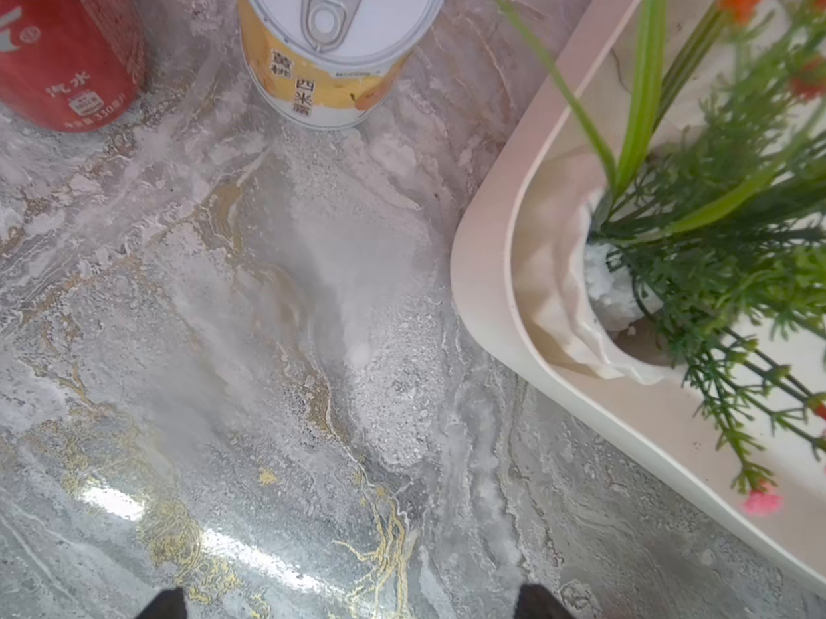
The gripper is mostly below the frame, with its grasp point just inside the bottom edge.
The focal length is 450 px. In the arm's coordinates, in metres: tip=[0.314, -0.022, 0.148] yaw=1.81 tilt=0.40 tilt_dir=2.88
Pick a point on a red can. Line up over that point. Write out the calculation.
Red can: at (33, 28)
Spot straight below the gripper: (301, 429)
Gap right in the picture ≈ -0.076 m
Gap up in the picture ≈ 0.131 m
Picture right, in the arm's axes = (cos(yaw), sin(yaw)) = (cos(1.81), sin(1.81)) = (-0.237, 0.972)
Picture up, in the arm's axes = (-sin(yaw), cos(yaw)) = (-0.972, -0.237)
Move = gap right × picture right + gap up × picture up = -0.076 × (-0.237, 0.972) + 0.131 × (-0.972, -0.237) = (-0.109, -0.105) m
Goal = tip + move = (0.314, -0.022) + (-0.109, -0.105) = (0.205, -0.127) m
Length of the move = √((-0.109)² + (-0.105)²) = 0.151 m
Lined up already (within 0.02 m)? 0.151 ≥ 0.02, so no
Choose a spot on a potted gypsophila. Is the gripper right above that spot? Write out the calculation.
Potted gypsophila: at (737, 255)
Spot straight below the gripper: (301, 429)
Gap right in the picture ≈ 0.108 m
Gap up in the picture ≈ 0.071 m
Picture right, in the arm's axes = (cos(yaw), sin(yaw)) = (cos(1.81), sin(1.81)) = (-0.237, 0.972)
Picture up, in the arm's axes = (-sin(yaw), cos(yaw)) = (-0.972, -0.237)
Move = gap right × picture right + gap up × picture up = 0.108 × (-0.237, 0.972) + 0.071 × (-0.972, -0.237) = (-0.095, 0.088) m
Goal = tip + move = (0.314, -0.022) + (-0.095, 0.088) = (0.219, 0.066) m
Length of the move = √((-0.095)² + 0.088²) = 0.129 m
Lined up (within 0.02 m)? 0.129 ≥ 0.02, so no
